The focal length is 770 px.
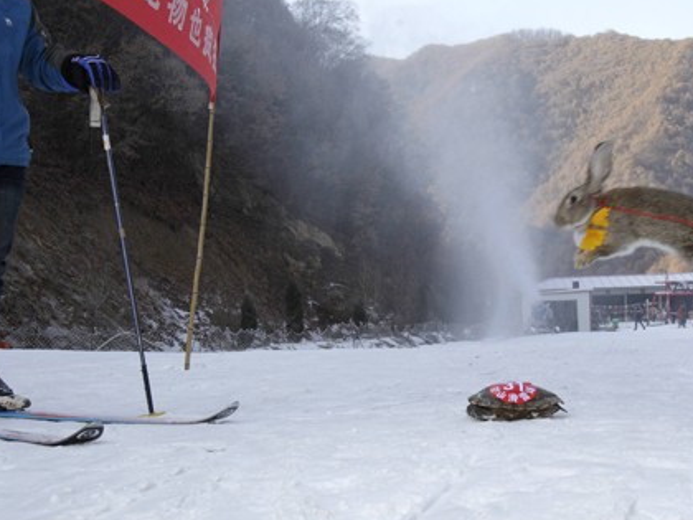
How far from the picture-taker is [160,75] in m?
23.4

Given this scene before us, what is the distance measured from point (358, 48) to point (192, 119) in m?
18.3

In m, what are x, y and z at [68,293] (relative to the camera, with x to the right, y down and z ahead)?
(-6.19, 0.73, 17.45)

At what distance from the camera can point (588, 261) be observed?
269 cm

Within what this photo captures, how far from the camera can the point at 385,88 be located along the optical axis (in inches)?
1702

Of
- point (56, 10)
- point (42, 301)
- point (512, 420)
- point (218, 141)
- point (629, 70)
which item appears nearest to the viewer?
point (512, 420)

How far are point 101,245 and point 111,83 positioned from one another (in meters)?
16.5

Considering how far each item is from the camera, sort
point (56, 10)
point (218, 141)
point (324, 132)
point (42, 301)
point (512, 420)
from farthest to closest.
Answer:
point (324, 132) → point (218, 141) → point (56, 10) → point (42, 301) → point (512, 420)

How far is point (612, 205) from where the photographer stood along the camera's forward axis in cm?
268

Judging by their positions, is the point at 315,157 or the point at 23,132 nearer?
the point at 23,132

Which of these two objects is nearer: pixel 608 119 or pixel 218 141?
pixel 608 119

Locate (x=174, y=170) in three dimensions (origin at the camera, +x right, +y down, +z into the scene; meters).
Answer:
(-5.66, -2.93, 25.52)

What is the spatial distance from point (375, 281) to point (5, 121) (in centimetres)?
3036

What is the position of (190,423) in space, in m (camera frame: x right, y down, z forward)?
(-0.76, 0.80, 3.82)

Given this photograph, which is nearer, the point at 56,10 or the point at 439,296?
the point at 56,10

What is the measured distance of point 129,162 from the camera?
24.1 metres

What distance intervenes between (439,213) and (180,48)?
37.2 meters

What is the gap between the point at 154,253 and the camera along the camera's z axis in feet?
73.0

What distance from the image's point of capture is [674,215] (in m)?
2.76

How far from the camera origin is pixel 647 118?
4153 mm

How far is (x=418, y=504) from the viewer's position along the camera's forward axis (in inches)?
84.0

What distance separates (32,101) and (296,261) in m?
11.1

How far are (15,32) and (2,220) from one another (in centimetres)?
102
